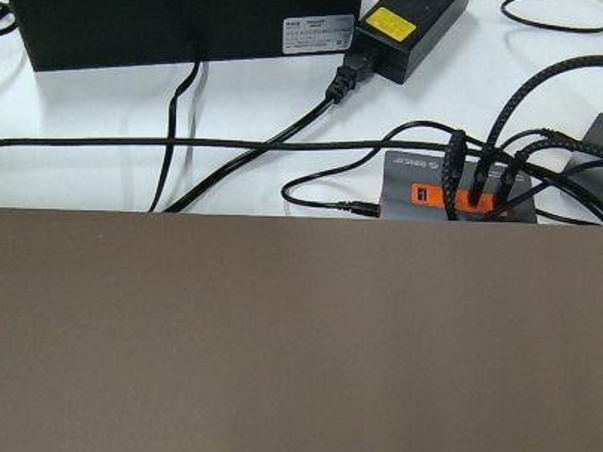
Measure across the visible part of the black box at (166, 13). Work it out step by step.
Actual size: about 22.1 cm
Endpoints: (15, 13), (357, 13)
Size in the image = 357 - 15 = 342 px
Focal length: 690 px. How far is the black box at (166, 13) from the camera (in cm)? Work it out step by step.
Depth = focal length * actual size / size in the image = 690 * 22.1 / 342 = 44.6 cm
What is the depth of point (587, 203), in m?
0.413
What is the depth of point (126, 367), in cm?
30.8
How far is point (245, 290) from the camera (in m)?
0.330
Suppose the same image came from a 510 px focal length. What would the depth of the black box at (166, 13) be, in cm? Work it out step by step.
Depth = focal length * actual size / size in the image = 510 * 22.1 / 342 = 33.0 cm
